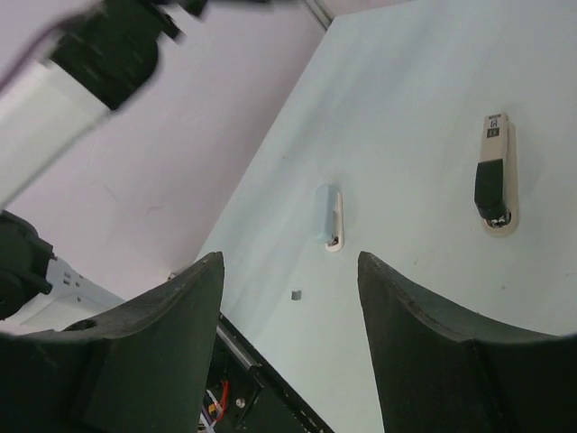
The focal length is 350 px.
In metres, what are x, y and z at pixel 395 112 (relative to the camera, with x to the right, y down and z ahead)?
(0.171, -0.178, 0.587)

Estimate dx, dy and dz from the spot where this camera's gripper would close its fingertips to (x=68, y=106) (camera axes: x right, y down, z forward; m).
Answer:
(-0.173, -0.104, 0.122)

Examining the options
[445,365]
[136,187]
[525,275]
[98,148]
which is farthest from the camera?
[136,187]

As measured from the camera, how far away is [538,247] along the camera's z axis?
0.367 metres

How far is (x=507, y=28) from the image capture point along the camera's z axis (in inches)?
19.94

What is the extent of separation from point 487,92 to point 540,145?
0.395ft

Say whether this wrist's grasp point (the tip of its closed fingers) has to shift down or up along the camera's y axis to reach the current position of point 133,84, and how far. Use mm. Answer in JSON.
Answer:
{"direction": "up", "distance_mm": 122}

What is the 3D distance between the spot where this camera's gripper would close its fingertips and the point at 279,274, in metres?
0.460

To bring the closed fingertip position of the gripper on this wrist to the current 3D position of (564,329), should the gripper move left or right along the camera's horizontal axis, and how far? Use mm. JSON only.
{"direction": "right", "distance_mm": 255}

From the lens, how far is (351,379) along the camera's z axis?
17.51 inches

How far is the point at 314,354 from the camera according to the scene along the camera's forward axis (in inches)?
19.49

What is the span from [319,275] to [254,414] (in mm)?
222

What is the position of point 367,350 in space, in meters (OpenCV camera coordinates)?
(0.095, 0.167, 0.446)

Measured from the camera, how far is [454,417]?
6.6cm

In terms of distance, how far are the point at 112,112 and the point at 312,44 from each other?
660mm

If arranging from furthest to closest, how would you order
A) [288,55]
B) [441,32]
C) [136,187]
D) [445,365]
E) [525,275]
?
[288,55] → [136,187] → [441,32] → [525,275] → [445,365]

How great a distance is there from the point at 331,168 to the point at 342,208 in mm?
97

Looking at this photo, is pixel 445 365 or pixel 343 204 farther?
pixel 343 204

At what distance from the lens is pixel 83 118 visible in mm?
278

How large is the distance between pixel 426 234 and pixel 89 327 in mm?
443

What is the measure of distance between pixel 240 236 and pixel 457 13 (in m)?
0.557

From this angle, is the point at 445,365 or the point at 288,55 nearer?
the point at 445,365

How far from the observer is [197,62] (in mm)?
699

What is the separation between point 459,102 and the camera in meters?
0.510

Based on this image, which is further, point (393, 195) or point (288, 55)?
point (288, 55)

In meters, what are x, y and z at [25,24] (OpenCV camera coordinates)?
(-0.415, -0.302, 0.543)

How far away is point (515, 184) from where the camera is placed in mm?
408
